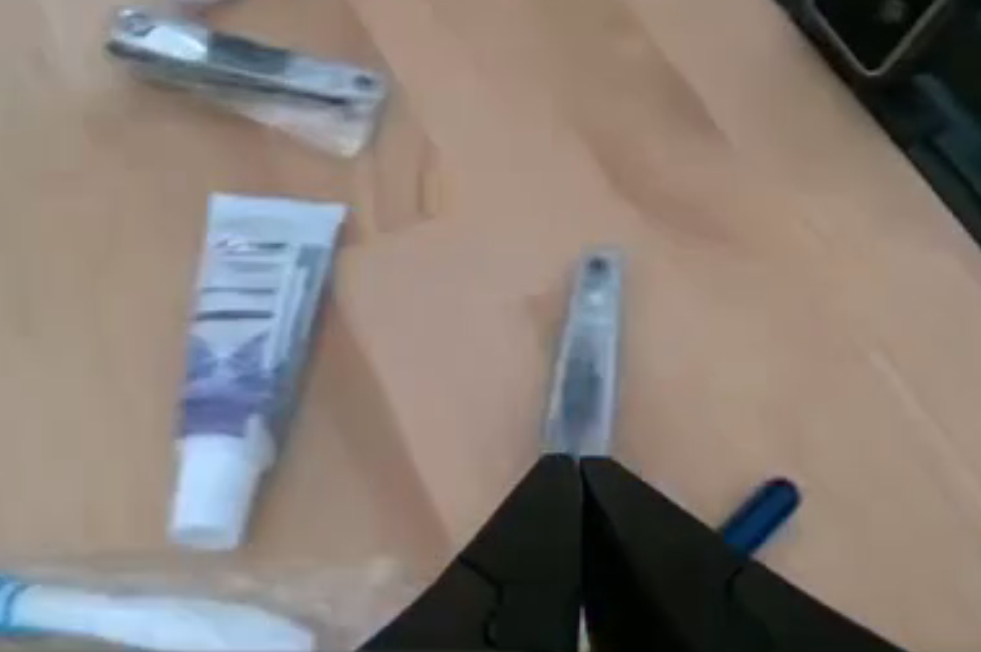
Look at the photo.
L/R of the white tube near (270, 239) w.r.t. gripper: left
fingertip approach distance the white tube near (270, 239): 12.4 centimetres
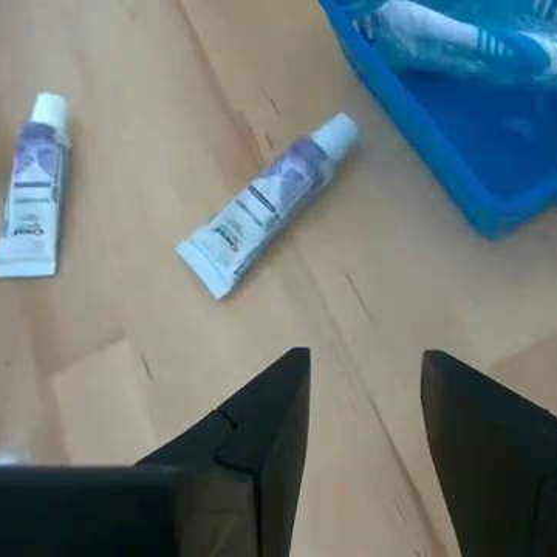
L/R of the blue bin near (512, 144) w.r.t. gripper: right
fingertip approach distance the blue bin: 14.2 centimetres
